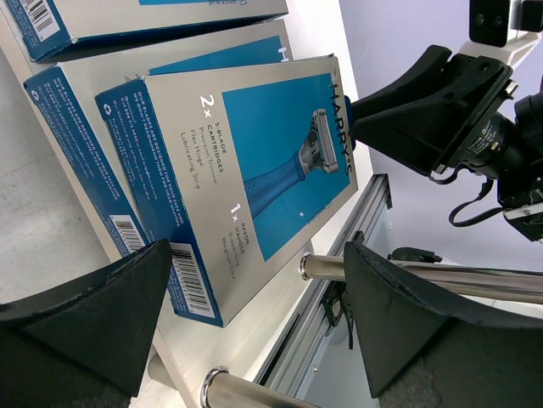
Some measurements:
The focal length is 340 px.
Q: Tell me the depth offset from the surface at column 62, row 33 to the surface at column 223, row 72. (in mm) Number only.
A: 25
Q: What is the true 3D distance from the surface at column 131, row 206 to the surface at column 99, row 301 in mm? Number only.
A: 73
Q: camera to the surface at column 99, row 301 distance pls
(in mm) Number only.
A: 86
Q: Which would the camera see as farther away: the surface at column 264, row 107 or the surface at column 477, row 190?
A: surface at column 477, row 190
Q: The surface at column 131, row 206: less than 80 mm from camera? (yes/no)
A: no
Q: Depth estimate for the surface at column 39, row 50, please. (in mm) Number only.
A: 141
